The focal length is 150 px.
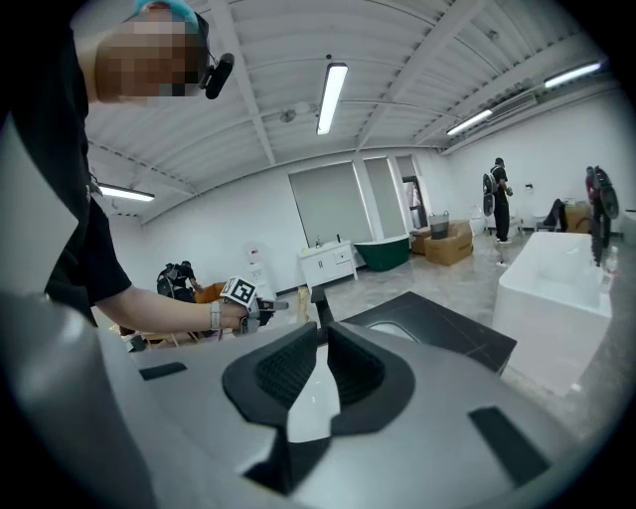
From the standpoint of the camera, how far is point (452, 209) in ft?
11.640

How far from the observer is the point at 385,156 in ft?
10.793

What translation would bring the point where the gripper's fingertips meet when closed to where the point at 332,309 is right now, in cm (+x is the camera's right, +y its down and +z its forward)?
(13.5, 78.3, 197.0)

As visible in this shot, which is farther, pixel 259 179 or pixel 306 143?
pixel 259 179

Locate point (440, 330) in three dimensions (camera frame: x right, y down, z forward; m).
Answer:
(0.352, 0.237, 0.351)

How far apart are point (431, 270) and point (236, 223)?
3.888 metres

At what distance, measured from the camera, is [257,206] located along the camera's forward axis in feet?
9.687

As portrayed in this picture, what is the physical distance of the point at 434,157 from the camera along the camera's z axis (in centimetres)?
337.0

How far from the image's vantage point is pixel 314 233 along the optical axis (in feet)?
10.660

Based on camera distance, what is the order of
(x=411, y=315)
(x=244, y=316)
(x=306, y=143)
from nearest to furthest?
1. (x=244, y=316)
2. (x=411, y=315)
3. (x=306, y=143)

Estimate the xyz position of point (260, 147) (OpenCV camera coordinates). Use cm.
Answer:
(-112.9, -187.7, 226.5)

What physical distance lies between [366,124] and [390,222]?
2.241 meters

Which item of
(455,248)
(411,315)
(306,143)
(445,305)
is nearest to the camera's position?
(411,315)

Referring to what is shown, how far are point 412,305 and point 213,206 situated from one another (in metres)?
3.779

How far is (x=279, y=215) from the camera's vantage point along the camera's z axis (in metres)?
3.048

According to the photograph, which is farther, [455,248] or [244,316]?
[455,248]

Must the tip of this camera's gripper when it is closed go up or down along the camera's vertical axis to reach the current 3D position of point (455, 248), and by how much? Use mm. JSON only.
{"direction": "up", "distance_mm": 117}

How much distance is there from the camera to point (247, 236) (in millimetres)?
2964

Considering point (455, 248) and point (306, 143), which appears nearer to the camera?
point (455, 248)

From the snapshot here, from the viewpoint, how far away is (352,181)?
3306 mm

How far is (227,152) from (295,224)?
1886mm

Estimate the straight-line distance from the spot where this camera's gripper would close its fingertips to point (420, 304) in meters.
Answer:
0.573

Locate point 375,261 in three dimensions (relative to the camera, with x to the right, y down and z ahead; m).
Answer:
(1.025, 0.203, 2.881)

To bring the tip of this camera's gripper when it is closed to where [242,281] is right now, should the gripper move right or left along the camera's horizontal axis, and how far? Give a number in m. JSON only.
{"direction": "left", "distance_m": 0.215}

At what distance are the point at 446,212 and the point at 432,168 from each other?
2305mm

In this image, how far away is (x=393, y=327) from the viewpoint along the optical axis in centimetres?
45.6

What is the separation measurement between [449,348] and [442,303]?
1564 mm
